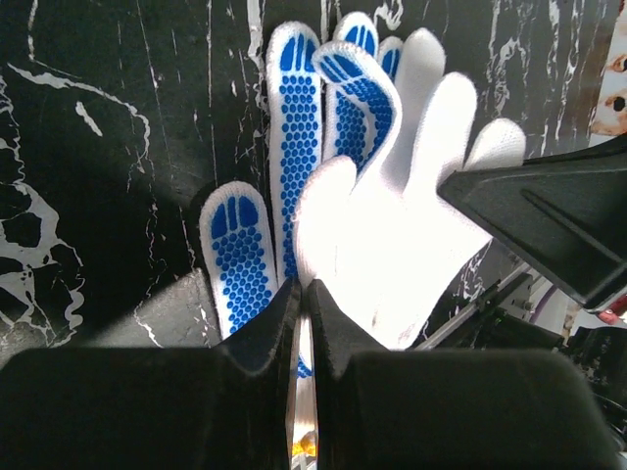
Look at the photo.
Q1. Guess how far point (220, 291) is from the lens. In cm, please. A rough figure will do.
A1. ~16 cm

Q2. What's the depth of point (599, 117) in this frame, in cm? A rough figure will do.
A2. ~50 cm

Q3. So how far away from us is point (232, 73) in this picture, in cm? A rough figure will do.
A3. ~14 cm

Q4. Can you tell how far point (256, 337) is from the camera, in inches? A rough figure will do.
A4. ~3 in

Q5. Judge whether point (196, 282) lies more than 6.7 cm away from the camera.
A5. yes

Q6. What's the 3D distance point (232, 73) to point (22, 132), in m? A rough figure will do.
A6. ~0.07 m

